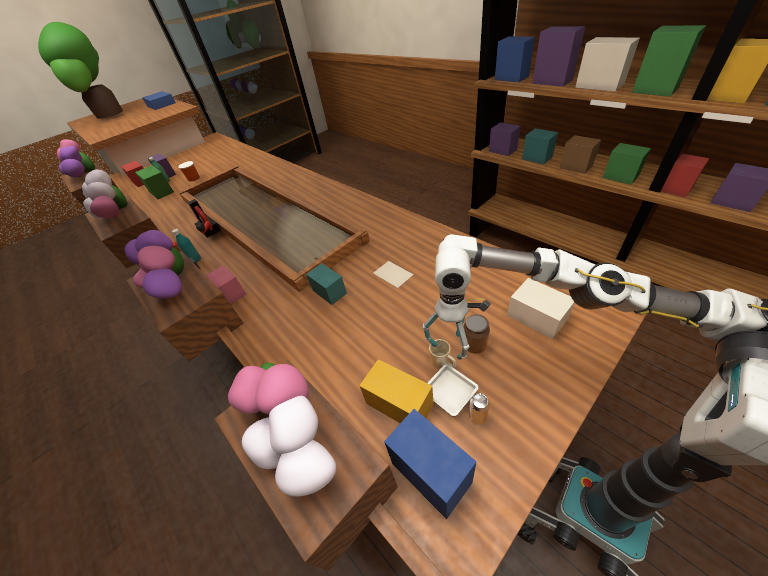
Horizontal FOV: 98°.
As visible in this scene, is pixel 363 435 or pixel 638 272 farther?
pixel 638 272

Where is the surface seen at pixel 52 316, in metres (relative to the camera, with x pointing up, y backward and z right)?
(-0.287, -3.335, -3.335)

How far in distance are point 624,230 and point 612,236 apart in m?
0.182

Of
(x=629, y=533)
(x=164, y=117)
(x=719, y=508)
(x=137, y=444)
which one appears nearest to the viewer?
(x=629, y=533)

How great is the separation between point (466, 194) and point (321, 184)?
2.003m

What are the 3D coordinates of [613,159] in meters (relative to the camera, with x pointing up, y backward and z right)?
(0.797, -2.056, 1.424)

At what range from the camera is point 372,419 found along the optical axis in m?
1.194

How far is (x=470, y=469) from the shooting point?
86.2cm

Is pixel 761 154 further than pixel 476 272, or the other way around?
pixel 761 154

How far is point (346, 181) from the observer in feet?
14.770

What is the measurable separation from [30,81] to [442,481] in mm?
6239

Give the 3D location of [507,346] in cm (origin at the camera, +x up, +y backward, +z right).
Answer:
(-23.4, -132.8, 49.5)

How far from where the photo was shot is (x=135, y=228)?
6.603 ft

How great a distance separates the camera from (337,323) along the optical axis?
1.532 m

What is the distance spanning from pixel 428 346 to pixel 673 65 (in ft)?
6.076

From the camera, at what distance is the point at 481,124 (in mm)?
2527

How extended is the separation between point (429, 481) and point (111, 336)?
11.102ft

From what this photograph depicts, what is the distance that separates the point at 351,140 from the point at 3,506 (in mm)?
5437

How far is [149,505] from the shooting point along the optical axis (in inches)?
77.72

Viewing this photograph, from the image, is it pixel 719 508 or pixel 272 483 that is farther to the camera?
pixel 719 508

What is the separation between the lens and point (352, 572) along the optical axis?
163.3 cm

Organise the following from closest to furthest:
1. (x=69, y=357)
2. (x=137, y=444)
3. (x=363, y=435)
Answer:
(x=363, y=435) < (x=137, y=444) < (x=69, y=357)

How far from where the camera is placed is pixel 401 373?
45.29 inches
